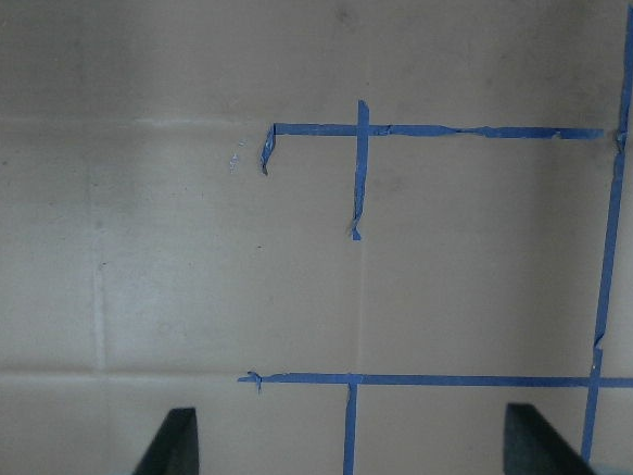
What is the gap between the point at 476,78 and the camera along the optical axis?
457 mm

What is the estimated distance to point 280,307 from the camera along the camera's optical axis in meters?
0.489

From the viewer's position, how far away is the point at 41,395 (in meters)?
0.500

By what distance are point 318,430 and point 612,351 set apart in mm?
302

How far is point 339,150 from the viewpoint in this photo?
1.528 ft

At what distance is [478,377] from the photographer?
0.503 meters

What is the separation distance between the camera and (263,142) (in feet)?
1.521

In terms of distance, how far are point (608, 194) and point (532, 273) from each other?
10.1 centimetres

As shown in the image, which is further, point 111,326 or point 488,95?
point 111,326

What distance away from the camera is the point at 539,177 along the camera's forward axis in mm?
473

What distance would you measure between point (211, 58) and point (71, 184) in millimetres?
175

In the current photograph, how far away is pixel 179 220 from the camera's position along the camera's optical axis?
474 mm

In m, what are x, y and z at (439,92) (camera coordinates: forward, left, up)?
(0.459, -0.111, 0.131)

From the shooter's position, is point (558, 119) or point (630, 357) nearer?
point (558, 119)

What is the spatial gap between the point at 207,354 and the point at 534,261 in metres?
0.329

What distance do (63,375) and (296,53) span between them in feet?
1.258

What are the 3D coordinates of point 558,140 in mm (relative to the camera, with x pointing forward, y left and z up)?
(467, -223, 89)

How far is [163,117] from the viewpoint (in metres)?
0.458

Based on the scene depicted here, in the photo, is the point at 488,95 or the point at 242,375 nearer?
the point at 488,95

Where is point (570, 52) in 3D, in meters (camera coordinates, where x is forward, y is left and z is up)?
(0.455, -0.229, 0.166)

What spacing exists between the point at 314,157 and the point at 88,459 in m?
0.382
